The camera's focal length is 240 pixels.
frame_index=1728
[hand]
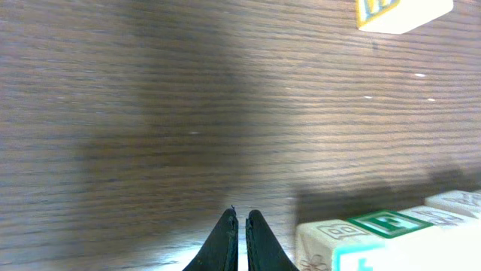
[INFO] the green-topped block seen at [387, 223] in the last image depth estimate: 4.9 inches
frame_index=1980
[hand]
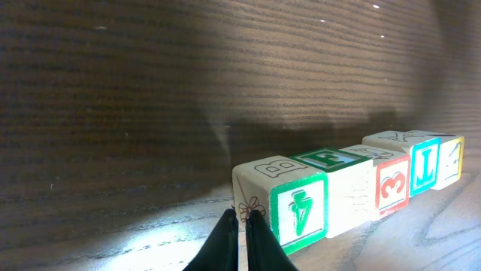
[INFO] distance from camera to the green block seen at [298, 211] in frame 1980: 3.6 inches
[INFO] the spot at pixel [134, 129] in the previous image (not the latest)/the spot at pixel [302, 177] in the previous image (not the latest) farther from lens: the spot at pixel [302, 177] in the previous image (not the latest)
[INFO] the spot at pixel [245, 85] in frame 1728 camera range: 4.8 inches
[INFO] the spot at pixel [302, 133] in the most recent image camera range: 5.2 inches
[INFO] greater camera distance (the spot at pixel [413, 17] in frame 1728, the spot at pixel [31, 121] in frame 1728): the spot at pixel [413, 17] in frame 1728
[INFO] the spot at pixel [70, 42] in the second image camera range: 3.1 inches
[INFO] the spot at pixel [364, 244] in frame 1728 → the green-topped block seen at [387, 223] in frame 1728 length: 1.2 inches
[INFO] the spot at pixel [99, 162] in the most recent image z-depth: 3.5 inches
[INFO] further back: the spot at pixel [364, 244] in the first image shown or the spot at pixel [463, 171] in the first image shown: the spot at pixel [463, 171] in the first image shown
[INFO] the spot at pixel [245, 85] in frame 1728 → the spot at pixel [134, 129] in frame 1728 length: 2.2 inches
